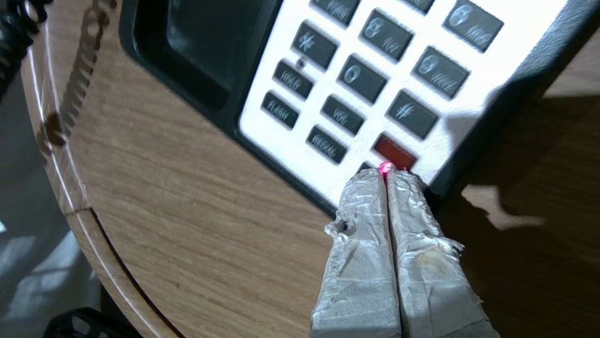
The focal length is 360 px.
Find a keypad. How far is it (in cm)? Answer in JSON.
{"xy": [314, 44], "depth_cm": 11.0}
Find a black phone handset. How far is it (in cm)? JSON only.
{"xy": [23, 15], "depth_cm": 17.8}
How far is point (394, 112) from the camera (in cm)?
10.9
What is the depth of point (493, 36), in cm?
9.2
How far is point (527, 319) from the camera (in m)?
0.14
